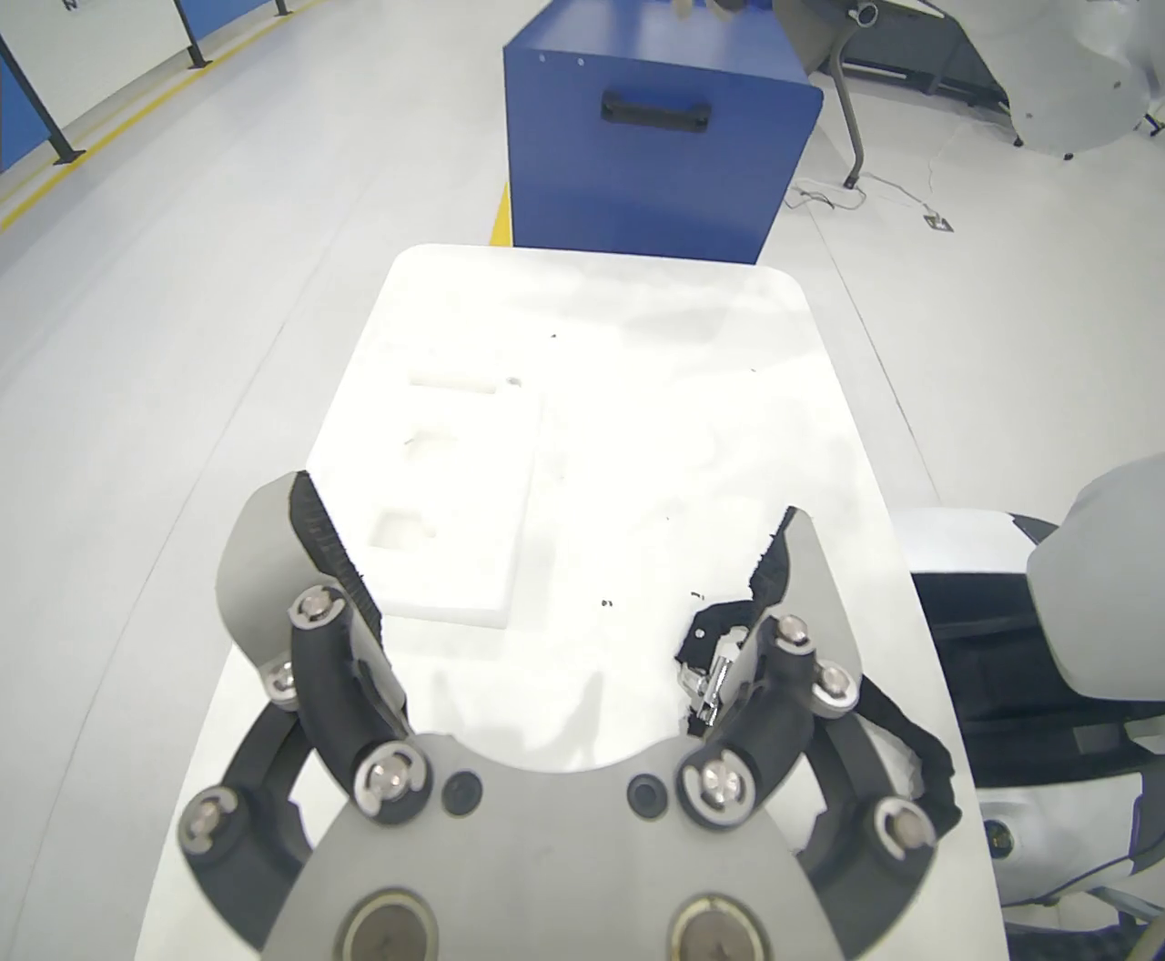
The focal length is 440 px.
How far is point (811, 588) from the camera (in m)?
0.095
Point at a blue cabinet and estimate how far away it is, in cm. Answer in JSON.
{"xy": [656, 136], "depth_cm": 56.4}
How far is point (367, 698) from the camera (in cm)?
7.4
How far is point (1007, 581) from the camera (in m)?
0.670
